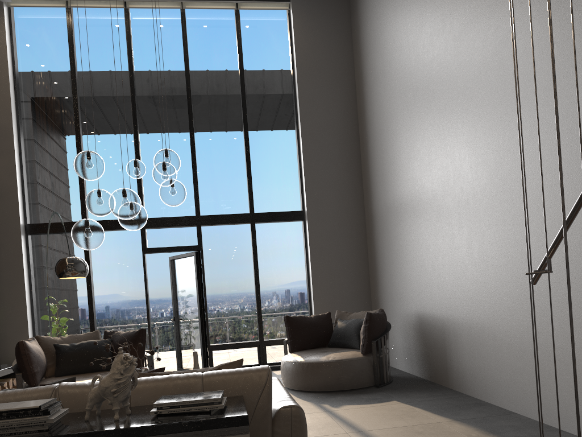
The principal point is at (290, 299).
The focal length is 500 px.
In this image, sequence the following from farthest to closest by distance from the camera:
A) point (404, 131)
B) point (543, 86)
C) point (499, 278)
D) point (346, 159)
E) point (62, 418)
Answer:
point (346, 159) → point (404, 131) → point (499, 278) → point (543, 86) → point (62, 418)

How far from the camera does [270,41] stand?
26.7ft

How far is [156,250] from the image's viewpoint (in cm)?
775

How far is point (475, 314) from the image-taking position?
15.9 ft

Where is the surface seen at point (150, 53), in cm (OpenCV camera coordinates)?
(-221, -388, 785)

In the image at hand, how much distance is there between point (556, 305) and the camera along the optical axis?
367 centimetres

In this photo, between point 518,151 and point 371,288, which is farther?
point 371,288

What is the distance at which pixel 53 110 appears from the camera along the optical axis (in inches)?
301

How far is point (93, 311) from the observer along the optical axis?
7608 mm

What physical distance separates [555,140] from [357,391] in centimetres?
325

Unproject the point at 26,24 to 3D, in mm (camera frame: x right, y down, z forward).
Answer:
(-4025, -4194, 7584)

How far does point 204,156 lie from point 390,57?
317cm

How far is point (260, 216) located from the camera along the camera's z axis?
26.2 feet

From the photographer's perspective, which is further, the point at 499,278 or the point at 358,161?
the point at 358,161

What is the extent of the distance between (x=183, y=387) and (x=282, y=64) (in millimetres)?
7255

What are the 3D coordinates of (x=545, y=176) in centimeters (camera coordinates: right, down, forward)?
(188, -91, 368)

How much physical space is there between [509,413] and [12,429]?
3.80 meters

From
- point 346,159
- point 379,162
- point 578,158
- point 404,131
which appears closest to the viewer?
point 578,158

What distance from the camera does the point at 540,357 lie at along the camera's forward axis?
3.90 meters

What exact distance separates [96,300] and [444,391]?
209 inches

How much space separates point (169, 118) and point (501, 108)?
5384mm

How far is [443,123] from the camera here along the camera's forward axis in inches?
205

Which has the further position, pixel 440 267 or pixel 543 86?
pixel 440 267
